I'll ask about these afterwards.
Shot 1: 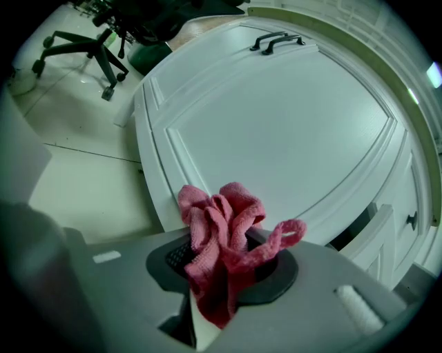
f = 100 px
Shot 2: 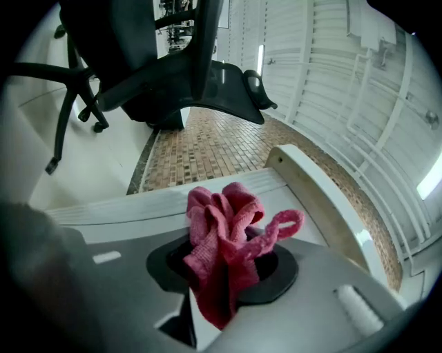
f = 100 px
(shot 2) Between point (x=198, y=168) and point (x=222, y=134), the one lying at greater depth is point (x=222, y=134).
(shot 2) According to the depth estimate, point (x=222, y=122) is 172 cm from the camera.
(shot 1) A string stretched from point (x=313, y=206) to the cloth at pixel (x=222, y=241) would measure 10 cm.
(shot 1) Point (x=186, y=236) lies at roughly 8 cm from the camera.
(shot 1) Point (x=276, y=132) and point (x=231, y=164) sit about 6 cm from each other.
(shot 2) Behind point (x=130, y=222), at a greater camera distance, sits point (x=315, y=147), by 120 cm.
